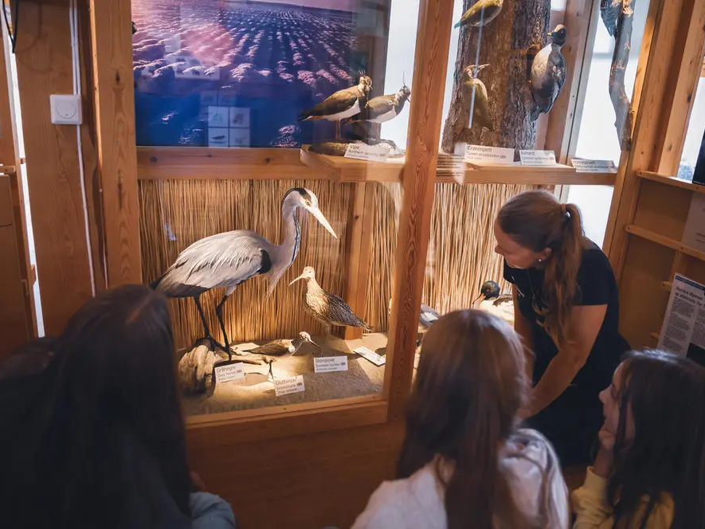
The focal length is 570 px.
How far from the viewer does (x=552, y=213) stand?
1647 millimetres

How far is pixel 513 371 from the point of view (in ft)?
3.35

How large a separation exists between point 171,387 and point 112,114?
923mm

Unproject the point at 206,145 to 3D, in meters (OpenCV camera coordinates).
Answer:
(-0.50, -0.41, 1.96)

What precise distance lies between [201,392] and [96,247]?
2.10 ft

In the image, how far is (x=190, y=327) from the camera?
220cm

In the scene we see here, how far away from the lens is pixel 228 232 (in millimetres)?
2112

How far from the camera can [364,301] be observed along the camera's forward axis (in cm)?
242

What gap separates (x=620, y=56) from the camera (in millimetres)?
2200

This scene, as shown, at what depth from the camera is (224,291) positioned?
85.8 inches

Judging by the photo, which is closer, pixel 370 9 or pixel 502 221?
pixel 502 221

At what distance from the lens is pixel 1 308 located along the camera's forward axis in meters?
1.92

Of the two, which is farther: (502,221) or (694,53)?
(694,53)

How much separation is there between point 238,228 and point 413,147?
72 cm

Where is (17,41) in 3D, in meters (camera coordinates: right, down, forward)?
(-1.05, -0.70, 1.79)

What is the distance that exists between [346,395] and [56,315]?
1.11 meters

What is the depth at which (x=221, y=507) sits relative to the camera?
1.32 metres

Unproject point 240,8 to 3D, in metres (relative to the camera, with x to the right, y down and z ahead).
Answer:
(-0.37, -0.84, 1.88)

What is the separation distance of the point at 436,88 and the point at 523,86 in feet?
1.56

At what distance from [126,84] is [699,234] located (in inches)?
77.0
